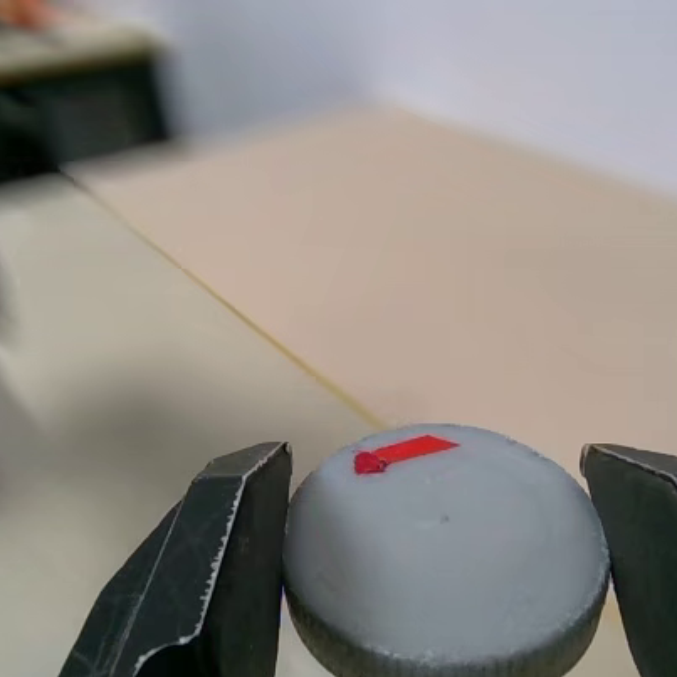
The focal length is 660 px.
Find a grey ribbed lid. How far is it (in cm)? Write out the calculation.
Pixel: (447, 572)
Edges: (284, 568), (607, 568)
Size in the image = 607 - 284 = 323 px
Real size ≈ 4.1 cm
Depth = focal length · real size / size in the image = 660 · 4.1 / 323 = 8.4 cm
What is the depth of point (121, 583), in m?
0.06
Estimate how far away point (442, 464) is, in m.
0.10
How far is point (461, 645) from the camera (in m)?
0.07
